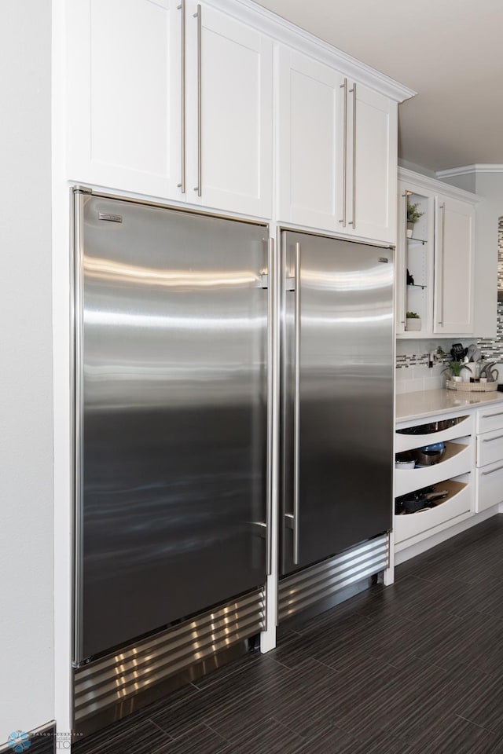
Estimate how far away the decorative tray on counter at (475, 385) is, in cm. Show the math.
Edges: (445, 384), (497, 386)
True size ≈ 39.3 cm
Apparent size = √((497 − 445)² + (386 − 384)²) = 52 px
Focal length ≈ 590 px
Distance from the camera = focal length × true size ÷ apparent size = 590 × 39.3 ÷ 52 = 445.9 cm
